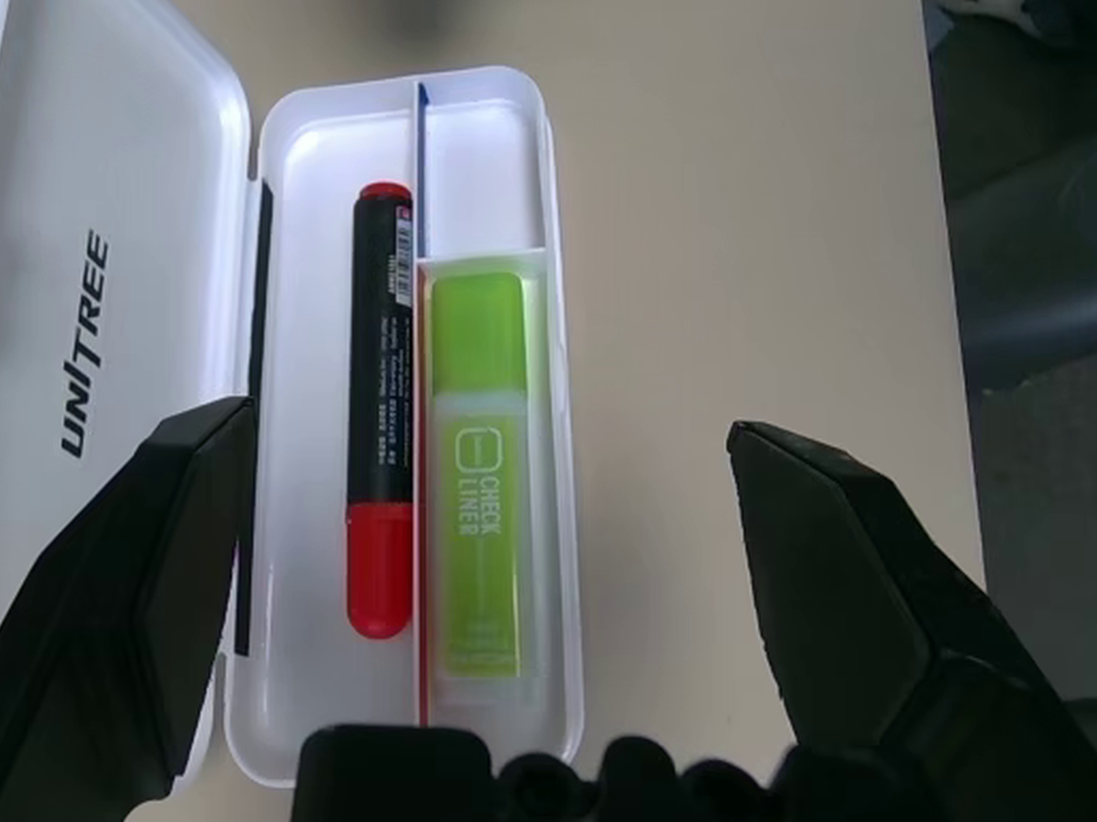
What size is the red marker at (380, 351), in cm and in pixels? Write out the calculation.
Physical size: about 12.3 cm
Edge pixels: (380, 184), (380, 637)
Size in pixels = 637 - 184 = 453 px
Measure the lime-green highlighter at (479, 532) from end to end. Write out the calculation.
Physical size: about 11.1 cm
Edge pixels: (479, 273), (479, 703)
Size in pixels = 703 - 273 = 430 px
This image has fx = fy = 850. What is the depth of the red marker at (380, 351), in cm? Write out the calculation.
Distance from the camera = focal length * physical size / size in pixels = 850 * 12.3 / 453 = 23.1 cm
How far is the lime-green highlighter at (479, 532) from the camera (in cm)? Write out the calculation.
Distance from the camera = focal length * physical size / size in pixels = 850 * 11.1 / 430 = 21.9 cm
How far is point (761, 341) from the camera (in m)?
0.222
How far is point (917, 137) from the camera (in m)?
0.230
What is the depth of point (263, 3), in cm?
28.7
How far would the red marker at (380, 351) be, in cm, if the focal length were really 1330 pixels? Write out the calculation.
Distance from the camera = focal length * physical size / size in pixels = 1330 * 12.3 / 453 = 36.1 cm
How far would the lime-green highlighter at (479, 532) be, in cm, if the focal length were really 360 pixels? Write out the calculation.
Distance from the camera = focal length * physical size / size in pixels = 360 * 11.1 / 430 = 9.3 cm
